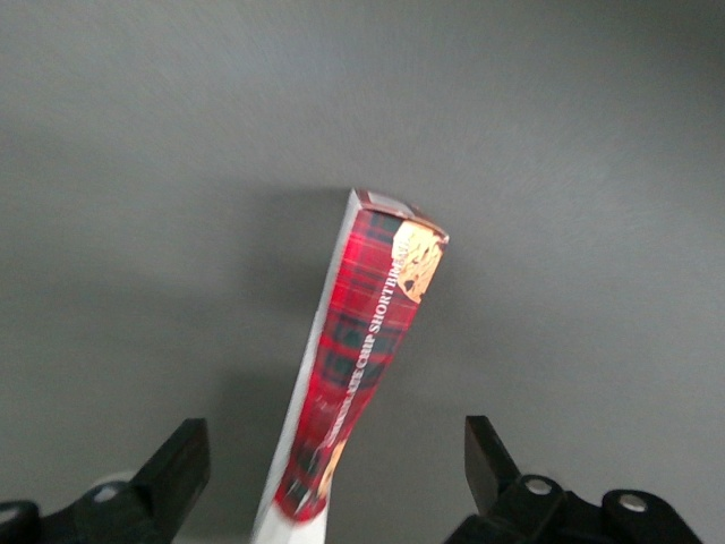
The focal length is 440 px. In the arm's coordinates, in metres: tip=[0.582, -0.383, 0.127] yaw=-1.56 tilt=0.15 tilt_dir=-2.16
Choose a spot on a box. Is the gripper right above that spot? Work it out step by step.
Box: at (368, 340)
Spot straight below the gripper: (327, 371)
Gap right in the picture ≈ 0.018 m
Gap up in the picture ≈ 0.016 m
Picture right, in the arm's axes = (cos(yaw), sin(yaw)) = (cos(-1.56), sin(-1.56)) = (0.011, -1.000)
Picture up, in the arm's axes = (-sin(yaw), cos(yaw)) = (1.000, 0.011)
Move = gap right * picture right + gap up * picture up = 0.018 * (0.011, -1.000) + 0.016 * (1.000, 0.011) = (0.016, -0.018) m
Goal = tip + move = (0.582, -0.383) + (0.016, -0.018) = (0.598, -0.401) m
Distance to move = sqrt(0.016^2 + (-0.018)^2) = 0.024 m
Lined up (within 0.02 m)? 0.024 >= 0.02, so no
